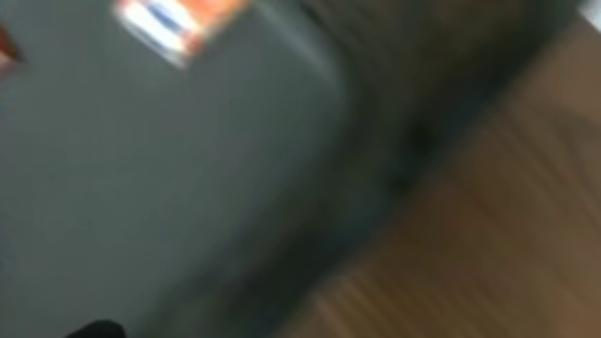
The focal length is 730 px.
Could you tell me how far apart the spot at [183, 23] and the spot at [286, 103] really are?
It's about 8.4 cm.

Could you tell me how far apart the spot at [339, 1] and the spot at [314, 336] really are?
It's about 22.2 cm.

Could you tell me how far apart the spot at [136, 314] and the spot at [446, 5] really are?
It's about 24.9 cm.

